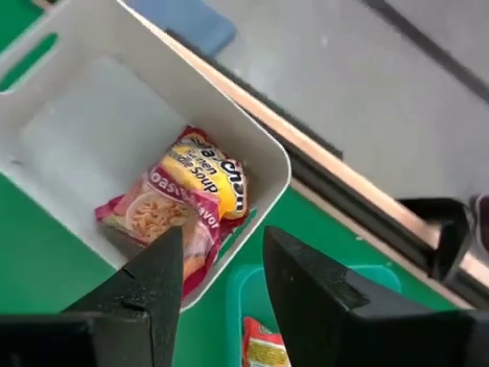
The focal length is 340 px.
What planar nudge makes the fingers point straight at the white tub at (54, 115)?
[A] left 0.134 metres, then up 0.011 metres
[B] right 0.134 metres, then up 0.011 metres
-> A
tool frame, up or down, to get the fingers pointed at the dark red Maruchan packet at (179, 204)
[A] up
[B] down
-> B
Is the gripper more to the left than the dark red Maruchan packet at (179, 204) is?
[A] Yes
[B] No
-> B
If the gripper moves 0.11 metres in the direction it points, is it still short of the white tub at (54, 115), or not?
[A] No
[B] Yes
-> B
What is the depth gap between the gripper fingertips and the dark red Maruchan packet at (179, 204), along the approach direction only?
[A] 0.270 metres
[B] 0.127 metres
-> B
